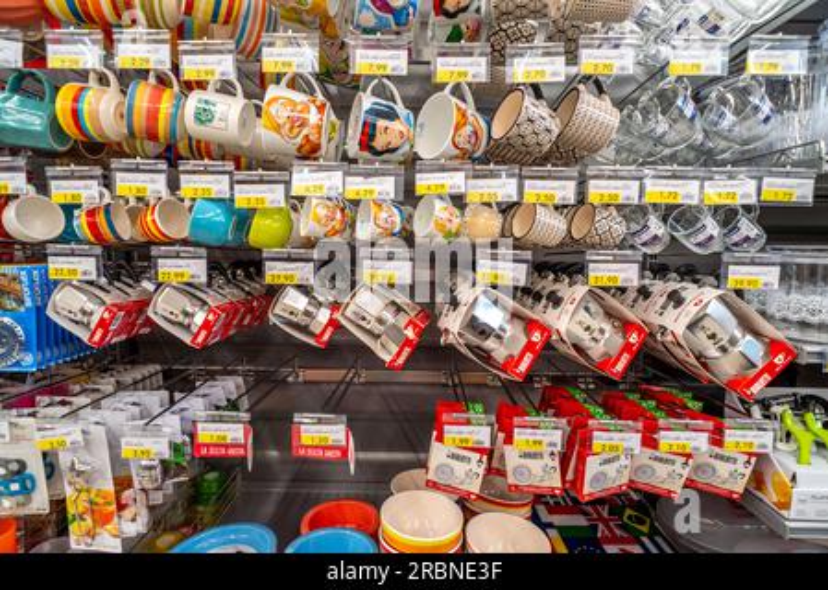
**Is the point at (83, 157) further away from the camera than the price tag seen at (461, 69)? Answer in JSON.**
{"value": true}

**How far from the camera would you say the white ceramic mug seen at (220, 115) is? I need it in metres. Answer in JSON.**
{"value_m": 0.672}

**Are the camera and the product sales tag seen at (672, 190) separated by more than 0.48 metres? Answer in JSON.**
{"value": true}

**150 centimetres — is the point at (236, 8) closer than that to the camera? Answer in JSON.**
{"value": true}

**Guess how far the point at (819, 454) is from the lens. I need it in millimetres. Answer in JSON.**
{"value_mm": 742}

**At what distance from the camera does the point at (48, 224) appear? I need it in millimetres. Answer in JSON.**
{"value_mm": 766}

